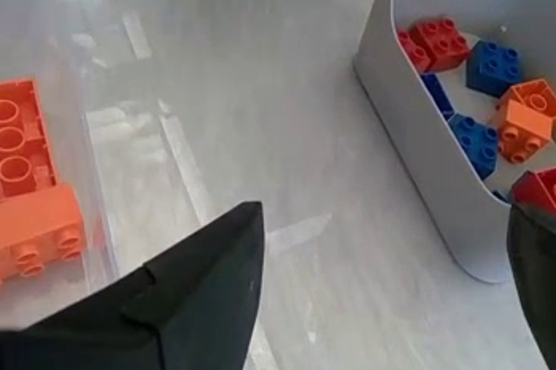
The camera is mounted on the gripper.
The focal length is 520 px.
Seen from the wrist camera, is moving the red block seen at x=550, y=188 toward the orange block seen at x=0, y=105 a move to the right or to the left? Left
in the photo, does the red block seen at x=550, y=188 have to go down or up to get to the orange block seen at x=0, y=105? Up
